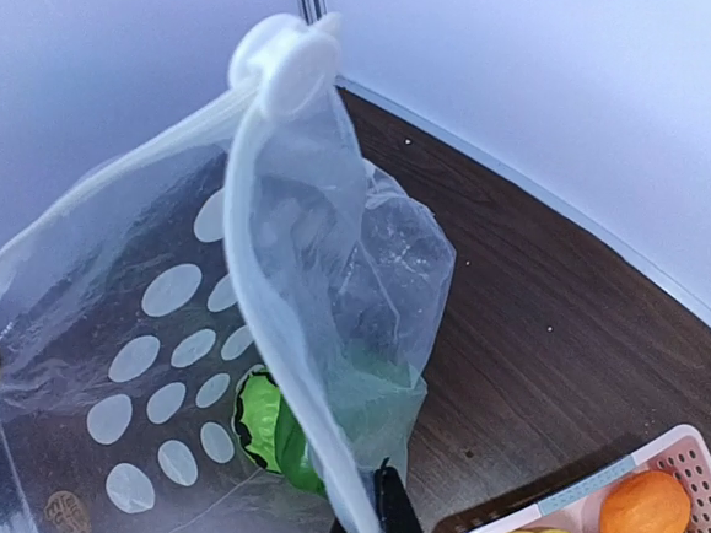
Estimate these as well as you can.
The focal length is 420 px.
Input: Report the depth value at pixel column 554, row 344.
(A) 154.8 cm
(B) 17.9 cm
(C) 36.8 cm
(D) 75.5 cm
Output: (C)
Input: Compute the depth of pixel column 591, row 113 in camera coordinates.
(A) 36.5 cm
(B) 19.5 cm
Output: (A)
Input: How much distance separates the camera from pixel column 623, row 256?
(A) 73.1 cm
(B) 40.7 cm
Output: (B)
